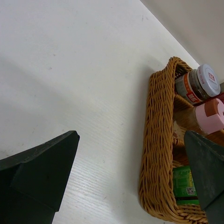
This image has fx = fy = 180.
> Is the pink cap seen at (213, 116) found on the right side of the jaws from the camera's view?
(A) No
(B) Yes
B
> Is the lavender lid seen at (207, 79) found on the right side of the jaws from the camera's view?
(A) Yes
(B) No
A
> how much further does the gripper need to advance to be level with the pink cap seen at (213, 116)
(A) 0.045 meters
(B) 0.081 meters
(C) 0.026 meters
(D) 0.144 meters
B
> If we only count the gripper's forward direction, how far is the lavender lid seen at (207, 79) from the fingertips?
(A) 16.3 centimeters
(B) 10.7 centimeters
A
